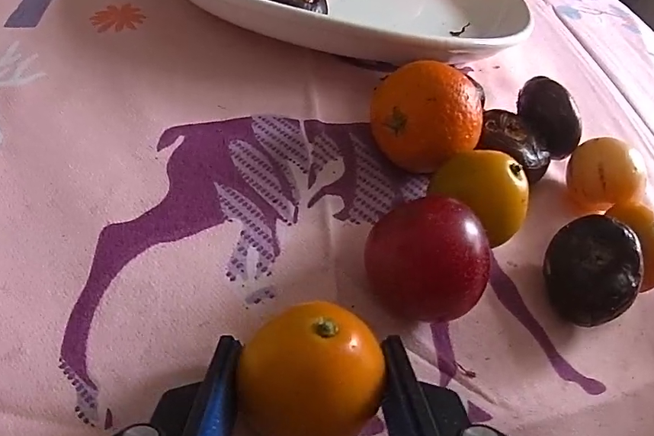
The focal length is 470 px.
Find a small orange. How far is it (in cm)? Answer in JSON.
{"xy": [312, 378], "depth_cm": 9.5}
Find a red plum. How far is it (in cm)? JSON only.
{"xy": [427, 260], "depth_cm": 12.7}
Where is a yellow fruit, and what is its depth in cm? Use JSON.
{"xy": [483, 195], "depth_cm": 15.1}
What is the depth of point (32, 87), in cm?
18.2
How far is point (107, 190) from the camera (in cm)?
15.6
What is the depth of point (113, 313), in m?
0.13
